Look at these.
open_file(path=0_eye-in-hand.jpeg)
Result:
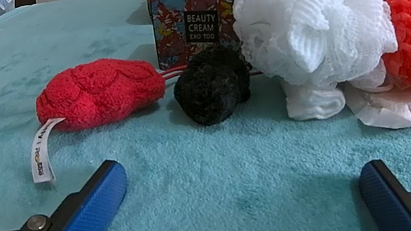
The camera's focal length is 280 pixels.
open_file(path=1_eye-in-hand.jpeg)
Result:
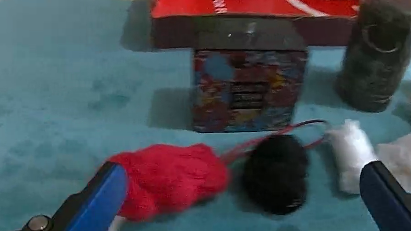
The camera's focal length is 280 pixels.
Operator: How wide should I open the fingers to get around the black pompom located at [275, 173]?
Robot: About 37 mm.
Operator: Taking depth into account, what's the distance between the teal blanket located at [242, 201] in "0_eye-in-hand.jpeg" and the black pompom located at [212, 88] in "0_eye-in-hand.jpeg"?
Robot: About 57 mm.
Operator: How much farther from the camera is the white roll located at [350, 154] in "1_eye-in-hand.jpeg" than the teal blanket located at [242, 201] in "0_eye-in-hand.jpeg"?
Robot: 61 mm.
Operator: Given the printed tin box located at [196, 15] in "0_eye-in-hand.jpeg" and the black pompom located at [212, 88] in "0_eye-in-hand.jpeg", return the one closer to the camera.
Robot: The black pompom.
